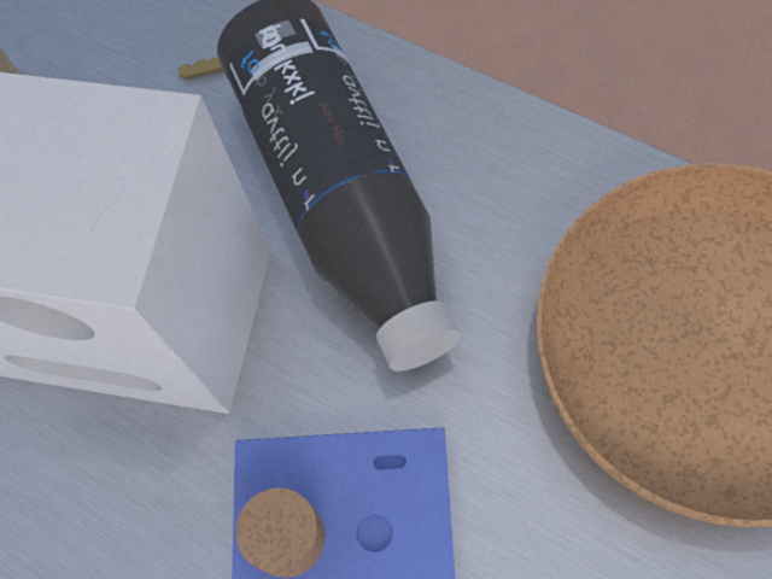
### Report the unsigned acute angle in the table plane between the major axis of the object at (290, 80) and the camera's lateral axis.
About 66 degrees.

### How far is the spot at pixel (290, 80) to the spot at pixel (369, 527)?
About 18 cm.

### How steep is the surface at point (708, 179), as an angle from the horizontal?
About 78 degrees.

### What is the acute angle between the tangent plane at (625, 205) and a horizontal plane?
About 70 degrees.

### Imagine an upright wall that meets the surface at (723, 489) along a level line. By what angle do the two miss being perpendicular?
About 0 degrees.

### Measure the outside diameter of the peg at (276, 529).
About 3 cm.

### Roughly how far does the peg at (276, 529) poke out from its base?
About 2 cm.

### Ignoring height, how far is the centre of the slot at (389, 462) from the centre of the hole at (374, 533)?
About 3 cm.

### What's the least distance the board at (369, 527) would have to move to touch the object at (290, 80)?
About 2 cm.

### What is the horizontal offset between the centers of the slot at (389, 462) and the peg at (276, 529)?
About 5 cm.

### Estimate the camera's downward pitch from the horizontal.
About 67 degrees.

